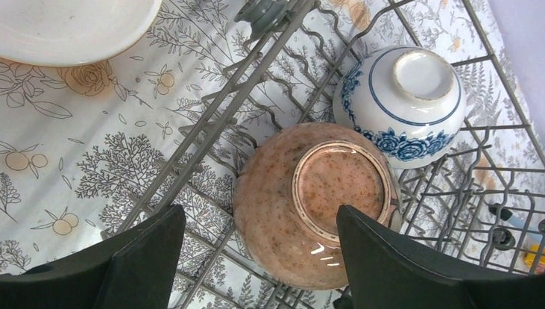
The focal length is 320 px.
From the viewpoint of this photo, pixel column 266, row 191 is twenty-one centimetres away.
Given pixel column 519, row 69 and pixel column 365, row 130, the farther one from the lens is pixel column 519, row 69.
The 3D distance between pixel column 142, row 184 and pixel column 519, row 69 comes to sixty centimetres.
The nearer to the camera, of pixel column 300, row 41 and pixel column 107, row 72, is pixel column 107, row 72.
Along the camera's viewing axis, pixel column 390, row 139 is twenty-six centimetres out.
Along the camera's viewing axis, pixel column 142, row 184 is twenty-two centimetres out.
